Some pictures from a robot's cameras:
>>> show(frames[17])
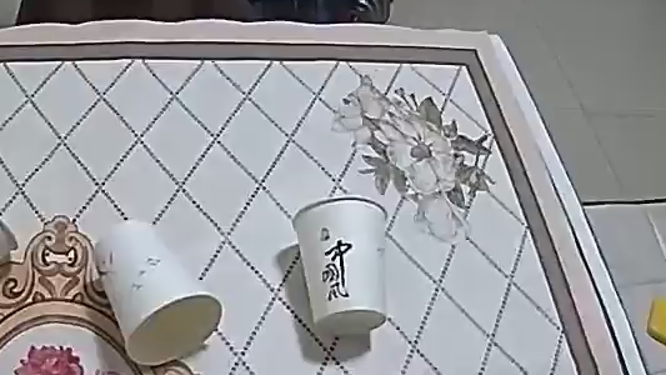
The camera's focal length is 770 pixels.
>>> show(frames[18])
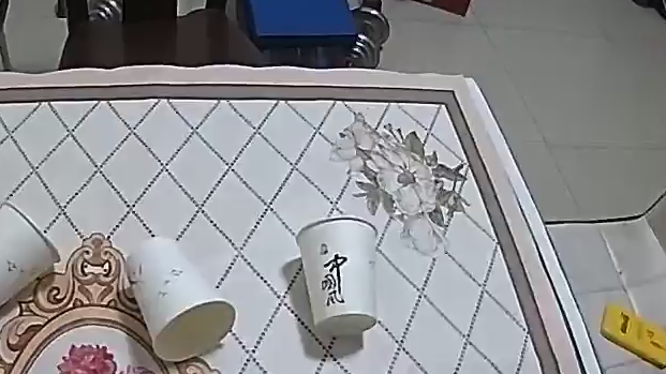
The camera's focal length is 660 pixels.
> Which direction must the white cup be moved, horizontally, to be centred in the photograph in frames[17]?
right
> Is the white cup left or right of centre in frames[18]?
left
